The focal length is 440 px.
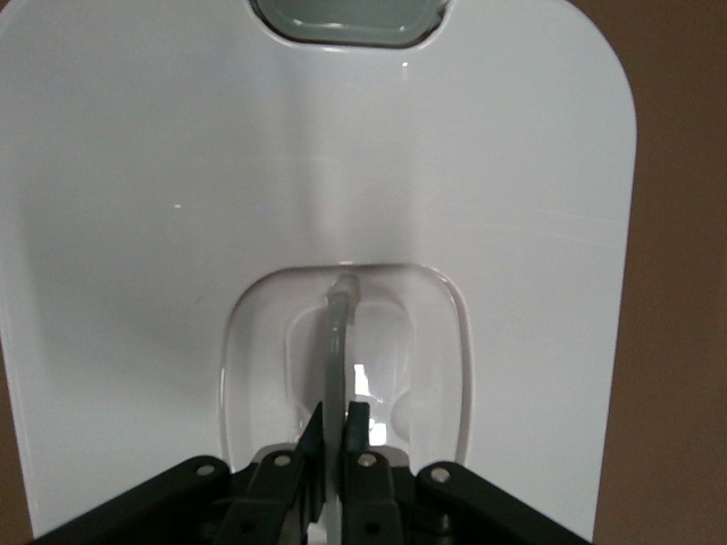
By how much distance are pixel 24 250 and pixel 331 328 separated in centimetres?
10.5

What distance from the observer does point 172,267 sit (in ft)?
0.49

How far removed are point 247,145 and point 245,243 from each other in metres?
0.03

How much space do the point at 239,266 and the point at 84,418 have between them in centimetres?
8.1

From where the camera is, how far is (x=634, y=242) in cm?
26.7

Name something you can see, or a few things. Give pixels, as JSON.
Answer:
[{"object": "clear handle", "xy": [339, 341]}]

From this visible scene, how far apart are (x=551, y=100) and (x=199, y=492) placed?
16.3 centimetres

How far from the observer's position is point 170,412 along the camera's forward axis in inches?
6.25

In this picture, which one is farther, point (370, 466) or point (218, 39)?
point (218, 39)

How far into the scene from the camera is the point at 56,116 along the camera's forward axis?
137mm

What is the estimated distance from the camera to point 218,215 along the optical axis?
0.15m

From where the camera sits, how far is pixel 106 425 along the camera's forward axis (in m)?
0.16

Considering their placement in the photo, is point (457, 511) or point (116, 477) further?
point (116, 477)

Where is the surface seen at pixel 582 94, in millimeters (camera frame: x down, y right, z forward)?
(-66, 77, 157)

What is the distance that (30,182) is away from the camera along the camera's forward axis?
14.1 centimetres

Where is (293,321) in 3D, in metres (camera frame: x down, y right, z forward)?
(0.016, -0.027, 0.160)

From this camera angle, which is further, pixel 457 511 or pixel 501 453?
pixel 501 453

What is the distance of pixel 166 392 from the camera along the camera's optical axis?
15.7 cm
